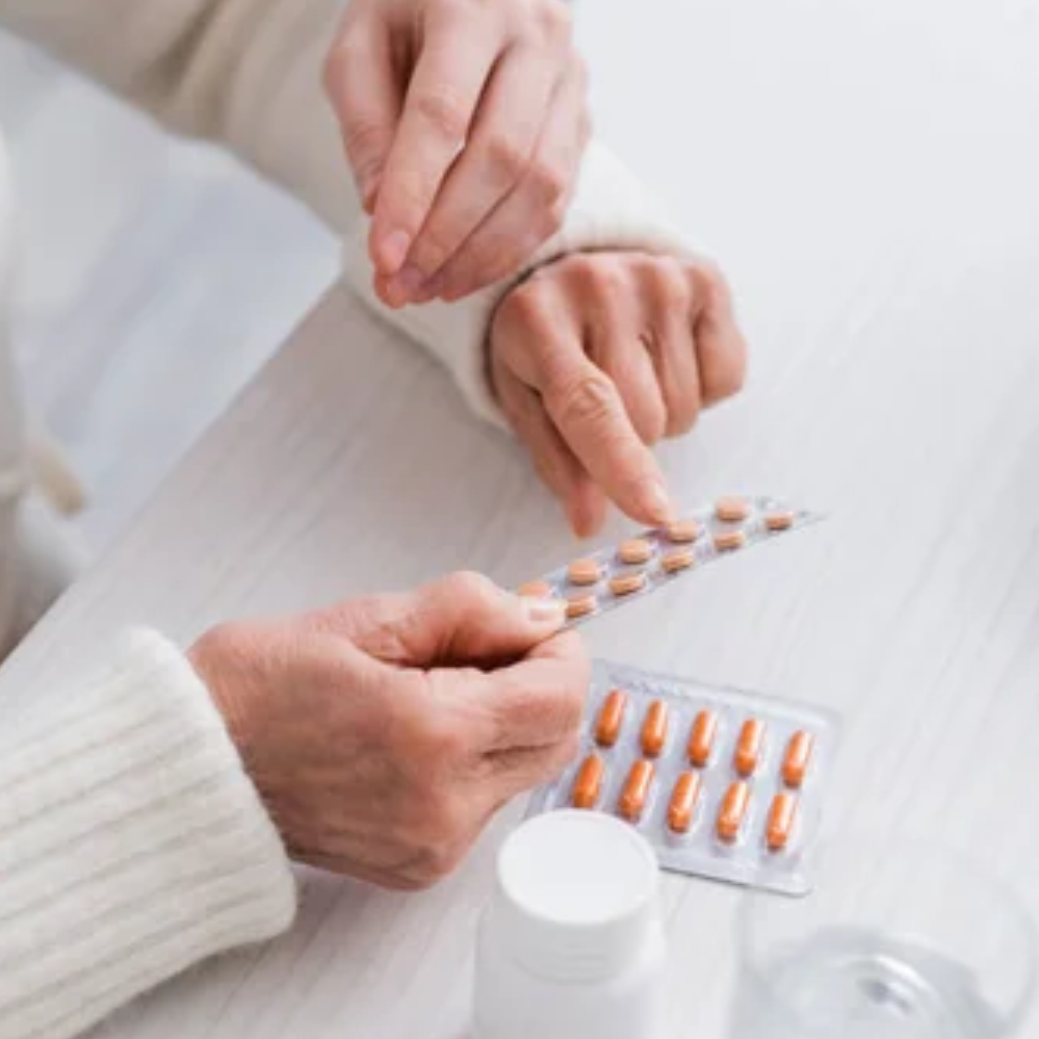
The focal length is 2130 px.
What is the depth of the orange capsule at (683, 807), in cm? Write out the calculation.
Endpoints: (689, 770), (676, 835)
Actual span ≈ 2.1 cm
Apparent span = √((689 − 676)² + (835 − 770)²) = 66 px
Distance = focal length × actual span ÷ apparent span = 2130 × 2.1 ÷ 66 = 67.8 cm
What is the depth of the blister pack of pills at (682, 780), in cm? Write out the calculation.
Endpoints: (528, 808), (811, 874)
Actual span ≈ 9.4 cm
Apparent span = √((811 − 528)² + (874 − 808)²) = 291 px
Distance = focal length × actual span ÷ apparent span = 2130 × 9.4 ÷ 291 = 68.8 cm
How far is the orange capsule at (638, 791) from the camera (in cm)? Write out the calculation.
Endpoints: (647, 759), (624, 821)
Actual span ≈ 2.1 cm
Apparent span = √((647 − 624)² + (821 − 759)²) = 66 px
Distance = focal length × actual span ÷ apparent span = 2130 × 2.1 ÷ 66 = 67.8 cm
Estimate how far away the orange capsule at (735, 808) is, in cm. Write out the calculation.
Endpoints: (743, 780), (723, 844)
Actual span ≈ 2.1 cm
Apparent span = √((743 − 723)² + (844 − 780)²) = 67 px
Distance = focal length × actual span ÷ apparent span = 2130 × 2.1 ÷ 67 = 66.8 cm
